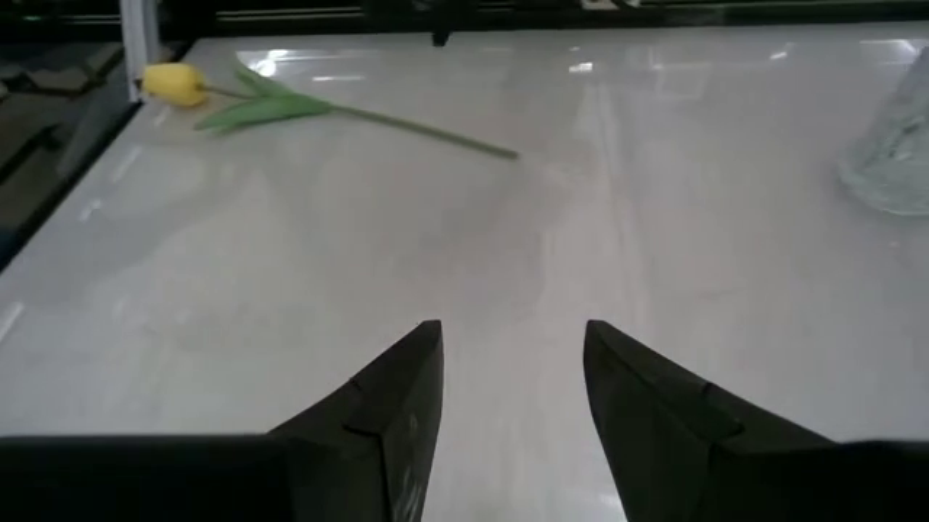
- Judged from the camera's view, is the sentence 'the leaf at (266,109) is not on the gripper's right' true or false?
= true
- If the gripper moves right in the camera's view, relative to the leaf is it heading away from it or toward it?
= away from it
